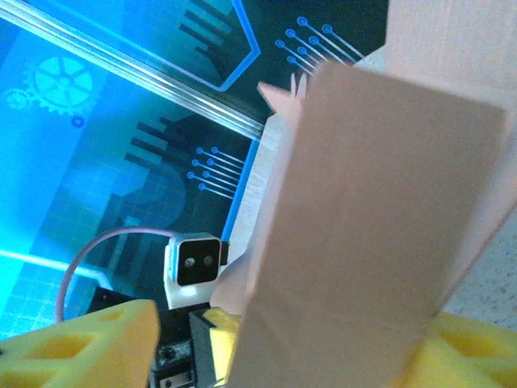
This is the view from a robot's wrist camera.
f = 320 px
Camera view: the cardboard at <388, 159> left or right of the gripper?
right
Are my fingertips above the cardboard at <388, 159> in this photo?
no
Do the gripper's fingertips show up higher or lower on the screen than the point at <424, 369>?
higher
